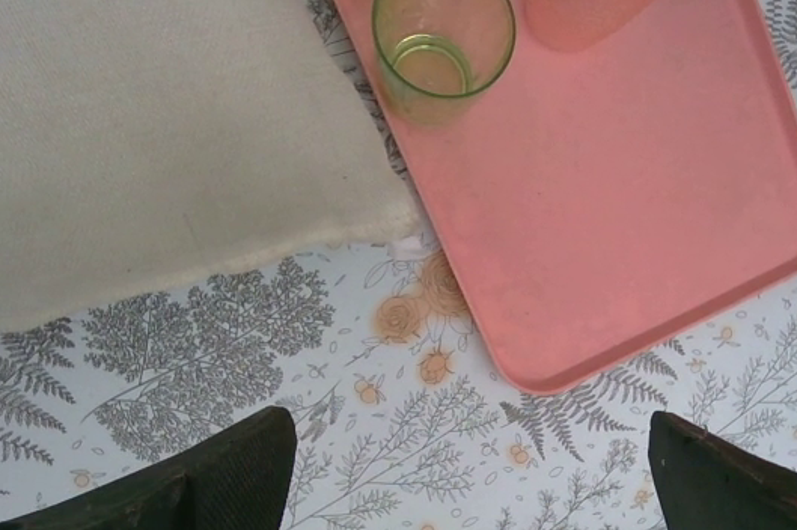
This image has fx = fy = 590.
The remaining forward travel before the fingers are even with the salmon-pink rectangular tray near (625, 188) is 258 mm.
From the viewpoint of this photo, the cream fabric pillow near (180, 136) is 239 mm away.
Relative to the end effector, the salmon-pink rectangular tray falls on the right.
